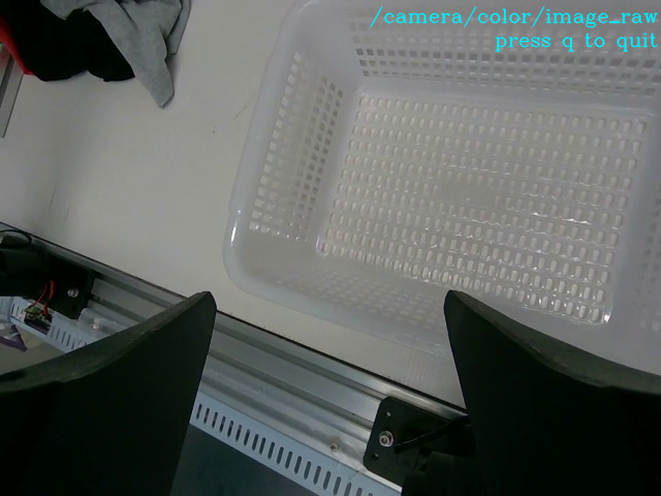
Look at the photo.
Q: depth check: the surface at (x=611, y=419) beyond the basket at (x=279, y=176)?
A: no
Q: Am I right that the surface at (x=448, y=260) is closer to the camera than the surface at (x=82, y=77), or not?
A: yes
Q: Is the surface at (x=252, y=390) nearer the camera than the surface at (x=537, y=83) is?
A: no
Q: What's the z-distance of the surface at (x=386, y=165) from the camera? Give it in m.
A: It's 0.405 metres away.
